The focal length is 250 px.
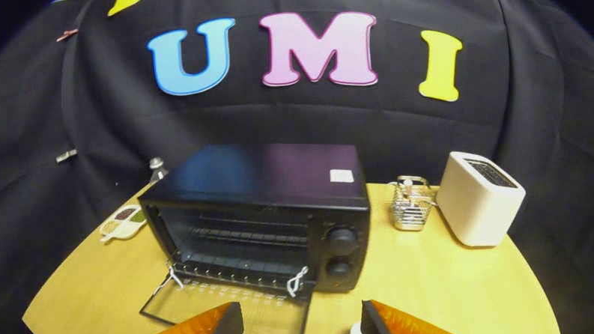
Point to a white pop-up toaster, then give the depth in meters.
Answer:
[481,198], 0.354 meters

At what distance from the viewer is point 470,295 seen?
28.2 centimetres

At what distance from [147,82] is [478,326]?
1164mm

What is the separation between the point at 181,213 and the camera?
1.285 ft

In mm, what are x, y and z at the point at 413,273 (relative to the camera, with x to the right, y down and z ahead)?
(208, 207, 357)

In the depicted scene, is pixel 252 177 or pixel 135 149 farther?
pixel 135 149

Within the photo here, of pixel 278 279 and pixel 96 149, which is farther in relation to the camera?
pixel 96 149

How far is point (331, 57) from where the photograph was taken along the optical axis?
0.695 meters

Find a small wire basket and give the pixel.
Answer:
[411,204]

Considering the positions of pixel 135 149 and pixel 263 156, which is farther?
pixel 135 149

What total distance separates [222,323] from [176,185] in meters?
0.290

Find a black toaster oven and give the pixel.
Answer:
(264, 217)

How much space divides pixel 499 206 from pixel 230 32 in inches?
34.90

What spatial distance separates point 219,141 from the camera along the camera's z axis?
820mm

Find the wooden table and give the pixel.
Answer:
(459, 287)

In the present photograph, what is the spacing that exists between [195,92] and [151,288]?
68.5 cm

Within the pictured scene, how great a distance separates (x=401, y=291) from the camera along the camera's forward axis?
1.060 feet

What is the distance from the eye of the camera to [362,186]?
31.0 cm

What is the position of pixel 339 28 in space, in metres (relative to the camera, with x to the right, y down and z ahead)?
(0.127, -0.514, 0.650)

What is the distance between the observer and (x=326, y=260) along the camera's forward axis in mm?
308

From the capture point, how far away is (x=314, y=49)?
687 mm
